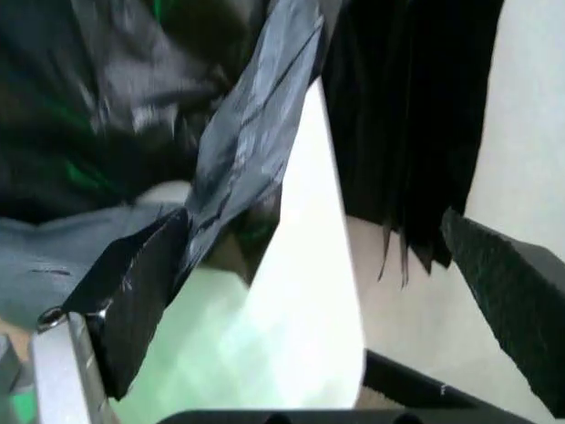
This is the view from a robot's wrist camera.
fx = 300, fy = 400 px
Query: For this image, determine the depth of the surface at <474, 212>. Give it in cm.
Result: 36.4 centimetres.
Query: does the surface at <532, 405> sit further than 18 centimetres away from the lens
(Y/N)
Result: Y.
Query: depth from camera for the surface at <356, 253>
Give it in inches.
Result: 17.6 inches.
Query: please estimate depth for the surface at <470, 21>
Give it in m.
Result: 0.273 metres.
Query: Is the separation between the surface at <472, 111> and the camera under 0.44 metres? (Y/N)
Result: Y.
